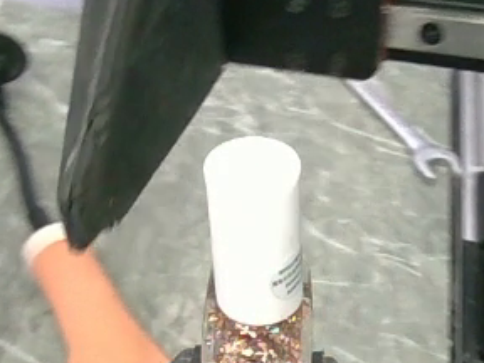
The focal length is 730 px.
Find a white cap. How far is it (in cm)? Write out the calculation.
Location: (252, 163)
Edges: (250, 136), (259, 324)
Span in the image = sqrt((259 - 250)^2 + (324 - 136)^2) = 188 px
True span ≈ 3.2 cm
Depth = focal length * true span / span in the image = 730 * 3.2 / 188 = 12.4 cm
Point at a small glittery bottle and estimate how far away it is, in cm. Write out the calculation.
Location: (257, 289)
Edges: (207, 301), (310, 301)
Span in the image = 310 - 207 = 103 px
True span ≈ 1.9 cm
Depth = focal length * true span / span in the image = 730 * 1.9 / 103 = 13.5 cm
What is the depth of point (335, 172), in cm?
65.0
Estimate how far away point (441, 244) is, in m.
0.608
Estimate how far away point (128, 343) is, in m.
0.481
